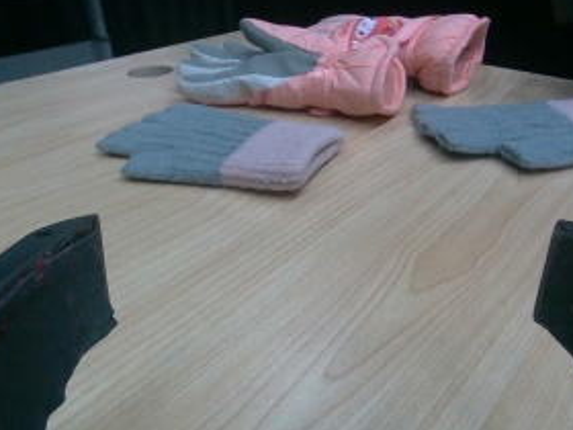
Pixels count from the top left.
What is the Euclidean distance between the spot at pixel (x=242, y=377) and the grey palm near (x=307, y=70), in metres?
0.265 m.
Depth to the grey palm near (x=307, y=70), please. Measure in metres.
0.354 m.
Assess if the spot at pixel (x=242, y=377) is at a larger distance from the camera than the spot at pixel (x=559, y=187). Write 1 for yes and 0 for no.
0
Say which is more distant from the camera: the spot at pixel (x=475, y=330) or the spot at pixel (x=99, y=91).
The spot at pixel (x=99, y=91).
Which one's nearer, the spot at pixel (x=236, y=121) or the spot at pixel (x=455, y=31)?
The spot at pixel (x=236, y=121).
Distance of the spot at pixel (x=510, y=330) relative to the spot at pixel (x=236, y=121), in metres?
0.223 m.
